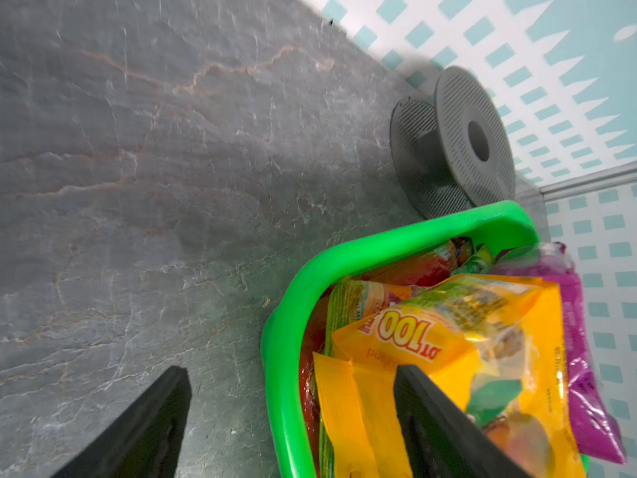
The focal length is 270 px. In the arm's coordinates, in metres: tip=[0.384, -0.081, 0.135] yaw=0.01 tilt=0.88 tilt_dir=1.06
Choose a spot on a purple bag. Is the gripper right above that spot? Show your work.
Purple bag: at (543, 261)
Where the gripper would land: (200, 345)
Error right in the image: about 0.248 m
Error up in the image: about 0.062 m
Image right, in the arm's axes = (cos(yaw), sin(yaw)) = (cos(0.01), sin(0.01)) = (1.000, 0.010)
Image up, in the arm's axes = (-sin(yaw), cos(yaw)) = (-0.010, 1.000)
Move = error right * image right + error up * image up = 0.248 * (1.000, 0.010) + 0.062 * (-0.010, 1.000) = (0.247, 0.064) m
Goal = tip + move = (0.384, -0.081) + (0.247, 0.064) = (0.631, -0.017) m
Length of the move = sqrt(0.247^2 + 0.064^2) = 0.255 m
Lined up (within 0.02 m)? 0.255 >= 0.02, so no
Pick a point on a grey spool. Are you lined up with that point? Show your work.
Grey spool: at (450, 146)
Where the gripper would land: (200, 345)
Error right in the image: about 0.250 m
Error up in the image: about 0.196 m
Image right, in the arm's axes = (cos(yaw), sin(yaw)) = (cos(0.01), sin(0.01)) = (1.000, 0.010)
Image up, in the arm's axes = (-sin(yaw), cos(yaw)) = (-0.010, 1.000)
Move = error right * image right + error up * image up = 0.250 * (1.000, 0.010) + 0.196 * (-0.010, 1.000) = (0.248, 0.199) m
Goal = tip + move = (0.384, -0.081) + (0.248, 0.199) = (0.632, 0.118) m
Length of the move = sqrt(0.248^2 + 0.199^2) = 0.318 m
Lined up (within 0.02 m)? 0.318 >= 0.02, so no
